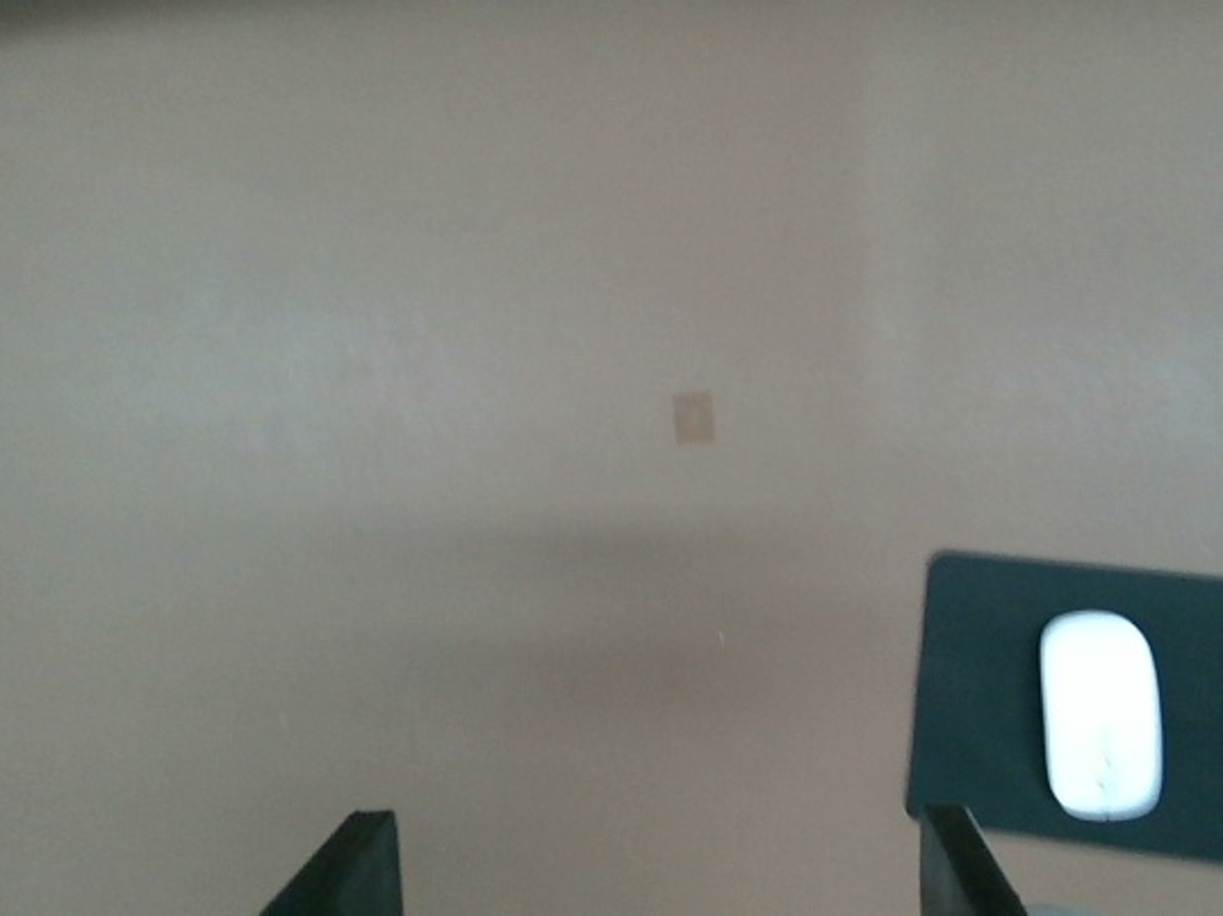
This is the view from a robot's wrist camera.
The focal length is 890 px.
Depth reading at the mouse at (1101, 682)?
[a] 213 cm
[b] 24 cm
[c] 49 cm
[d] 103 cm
c

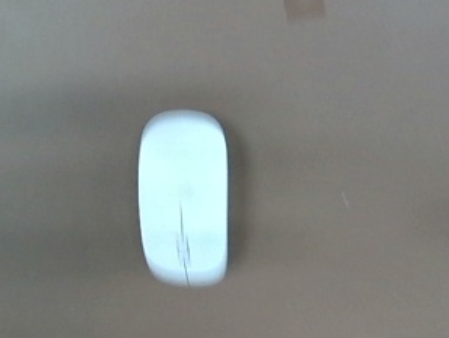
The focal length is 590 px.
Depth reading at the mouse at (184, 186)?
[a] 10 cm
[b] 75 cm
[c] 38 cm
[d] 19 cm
c

